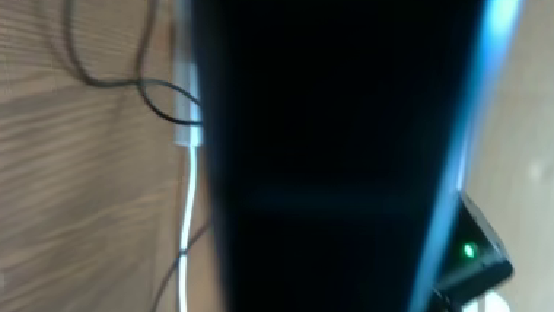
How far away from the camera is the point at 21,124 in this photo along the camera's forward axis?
31.8 centimetres

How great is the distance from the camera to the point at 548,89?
930 mm

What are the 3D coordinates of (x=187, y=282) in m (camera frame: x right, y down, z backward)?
(-0.129, 0.181, -0.676)

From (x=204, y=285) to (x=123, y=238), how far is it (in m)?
0.311

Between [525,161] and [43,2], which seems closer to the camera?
[43,2]

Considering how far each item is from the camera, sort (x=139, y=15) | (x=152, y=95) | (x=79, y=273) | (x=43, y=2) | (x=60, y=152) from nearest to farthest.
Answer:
(x=43, y=2) → (x=60, y=152) → (x=79, y=273) → (x=139, y=15) → (x=152, y=95)

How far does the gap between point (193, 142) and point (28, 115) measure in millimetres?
317

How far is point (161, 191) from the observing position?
0.558 m

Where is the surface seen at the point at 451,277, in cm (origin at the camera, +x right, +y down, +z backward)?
(12.4, 8.7, -33.3)

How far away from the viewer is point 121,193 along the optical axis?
465 mm

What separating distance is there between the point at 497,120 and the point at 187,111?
2.146ft

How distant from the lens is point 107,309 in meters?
0.453

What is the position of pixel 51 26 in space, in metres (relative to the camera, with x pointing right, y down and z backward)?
(-0.161, -0.092, -0.343)

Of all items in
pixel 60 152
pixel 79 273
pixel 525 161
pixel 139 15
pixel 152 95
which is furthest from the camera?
pixel 525 161

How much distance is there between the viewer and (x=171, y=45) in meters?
0.555

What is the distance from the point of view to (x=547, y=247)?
0.968 meters

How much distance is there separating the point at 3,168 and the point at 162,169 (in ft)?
0.840

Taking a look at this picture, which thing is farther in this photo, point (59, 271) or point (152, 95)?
point (152, 95)

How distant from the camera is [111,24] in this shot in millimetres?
421

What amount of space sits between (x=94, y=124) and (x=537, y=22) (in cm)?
86.8

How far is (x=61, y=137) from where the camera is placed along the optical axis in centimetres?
36.4

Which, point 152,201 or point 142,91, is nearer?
point 142,91
